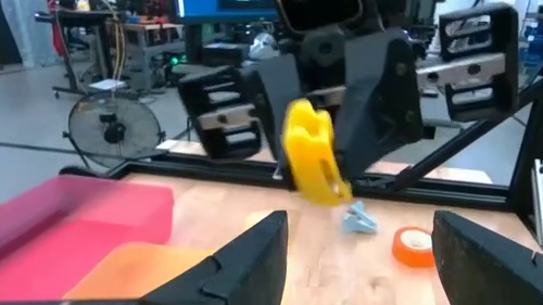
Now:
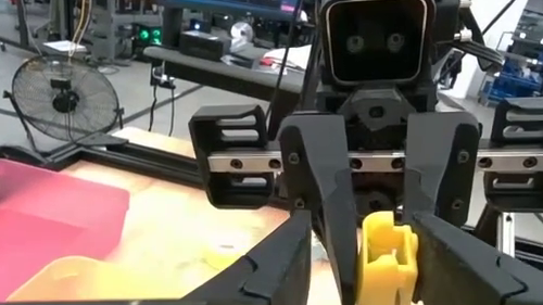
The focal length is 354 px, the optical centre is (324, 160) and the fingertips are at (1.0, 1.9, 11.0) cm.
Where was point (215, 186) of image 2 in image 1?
[213, 144]
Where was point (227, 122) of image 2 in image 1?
[211, 87]
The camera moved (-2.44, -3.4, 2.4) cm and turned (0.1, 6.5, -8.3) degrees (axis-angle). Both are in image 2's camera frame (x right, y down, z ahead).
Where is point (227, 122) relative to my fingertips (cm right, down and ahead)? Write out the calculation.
Match in image 1: (211, 87)
Lens distortion: small
Without the rotation = (211, 87) rotated by (-0.1, -6.5, 8.3) degrees = (178, 65)
Parallax in y = 65 - 122 = -57 px
Pixels from centre = 65 - 160 = -95 px
Depth = (focal length · move down - pixels from centre · move ahead) / parallax = (354 · (-3.4) - (-95) · 2.4) / (-57) = (-1203.6 - (-228)) / (-57) = -975.6 / (-57) = 17.1 cm
Right of the camera = (x - centre x) · depth / focal length = (227 - 324) · 17.1 / 354 = -4.7 cm
Down from the camera = (y - centre y) · depth / focal length = (122 - 160) · 17.1 / 354 = -1.8 cm
Offset = (right, down, depth) - fingertips = (-4.7, -1.8, 17.1) - (1.0, 1.9, 11.0) = (-5.7, -3.7, 6.1) cm
Between the fingers? no
